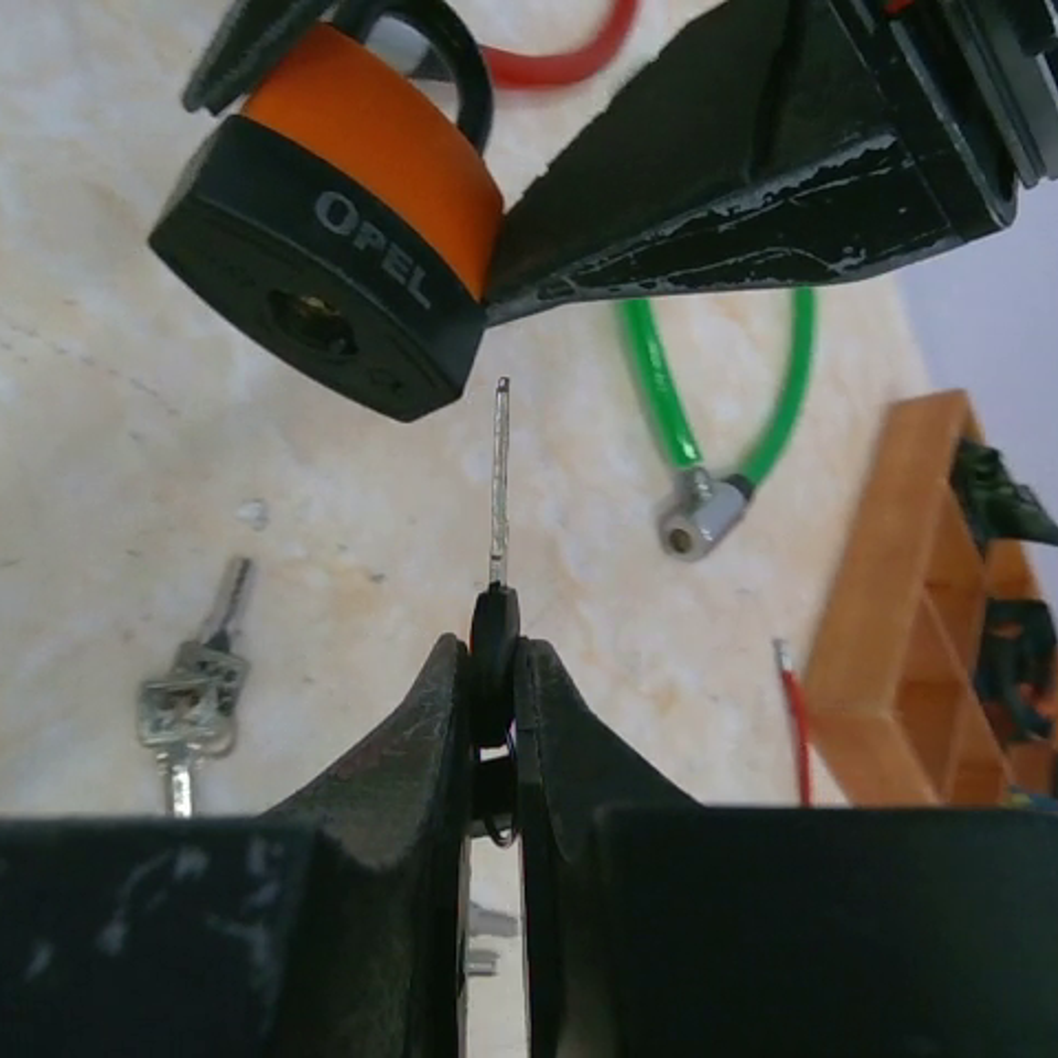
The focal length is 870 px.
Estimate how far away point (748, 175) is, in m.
0.105
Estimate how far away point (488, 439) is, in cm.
30.1
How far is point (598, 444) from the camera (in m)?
0.346
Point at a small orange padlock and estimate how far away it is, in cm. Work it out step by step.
Pixel: (333, 219)
Edge pixels: (252, 94), (486, 281)
Size in pixels = √((486 − 252)² + (281 − 94)²) = 300 px
Real size ≈ 4.2 cm
Depth = focal length × real size / size in pixels = 870 × 4.2 / 300 = 12.2 cm
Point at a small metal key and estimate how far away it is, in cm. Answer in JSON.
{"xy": [186, 726], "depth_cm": 20.7}
